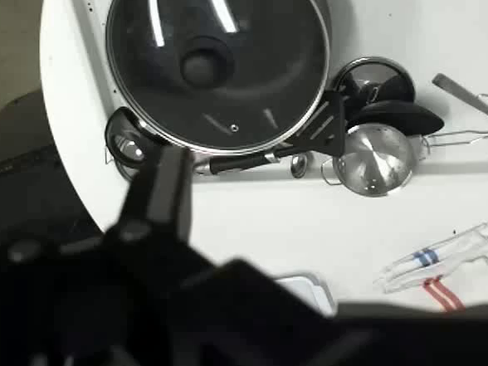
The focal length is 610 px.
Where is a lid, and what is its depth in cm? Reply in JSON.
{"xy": [255, 25], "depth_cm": 65.4}
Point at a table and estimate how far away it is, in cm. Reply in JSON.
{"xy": [281, 231], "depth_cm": 88.9}
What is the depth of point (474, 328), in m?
0.095
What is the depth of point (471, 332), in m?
0.093
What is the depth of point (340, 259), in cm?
89.0
